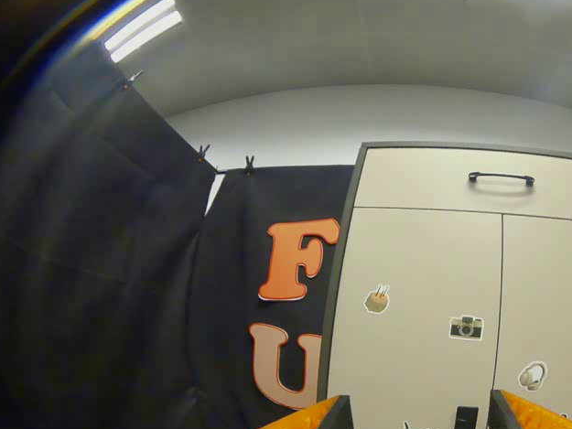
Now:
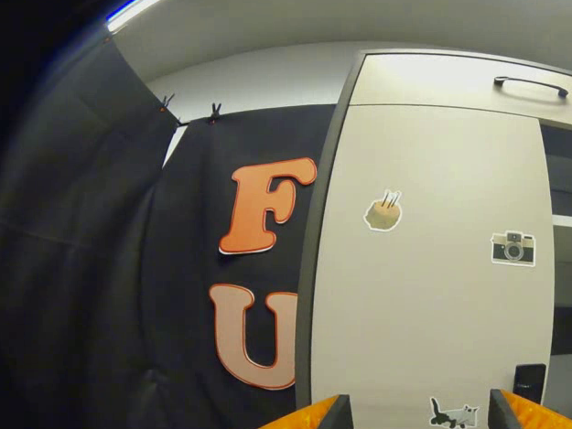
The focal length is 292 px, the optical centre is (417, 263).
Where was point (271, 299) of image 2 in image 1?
[302, 339]
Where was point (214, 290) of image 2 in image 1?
[254, 328]
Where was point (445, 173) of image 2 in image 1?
[421, 269]
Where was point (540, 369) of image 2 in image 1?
[474, 410]
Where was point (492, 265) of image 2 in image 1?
[450, 339]
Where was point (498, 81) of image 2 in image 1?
[472, 177]
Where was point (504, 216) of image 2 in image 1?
[465, 301]
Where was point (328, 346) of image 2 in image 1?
[340, 384]
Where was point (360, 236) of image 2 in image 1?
[361, 315]
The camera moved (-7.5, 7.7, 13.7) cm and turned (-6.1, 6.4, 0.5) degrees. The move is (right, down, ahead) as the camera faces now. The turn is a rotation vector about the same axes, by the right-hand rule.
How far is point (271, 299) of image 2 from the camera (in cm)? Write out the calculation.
In image 1: (302, 339)
Lens distortion: too large to triangulate
Depth: about 68.0 cm
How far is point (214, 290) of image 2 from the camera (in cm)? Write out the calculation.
In image 1: (254, 328)
Lens distortion: too large to triangulate
Depth: about 68.1 cm
